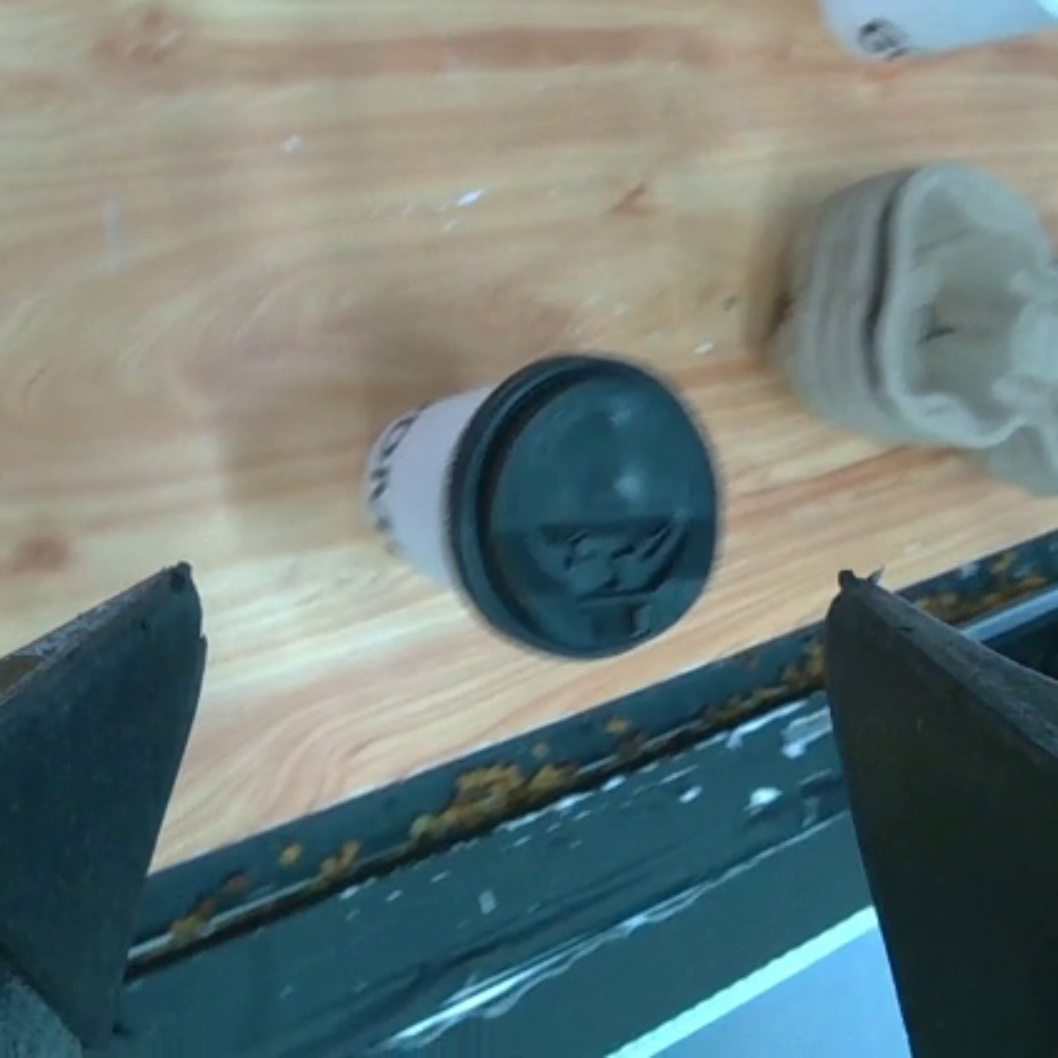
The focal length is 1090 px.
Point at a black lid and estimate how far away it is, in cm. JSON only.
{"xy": [579, 468], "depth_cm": 30.4}
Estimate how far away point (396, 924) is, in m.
0.413
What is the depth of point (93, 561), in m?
0.353
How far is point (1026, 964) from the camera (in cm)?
9.1
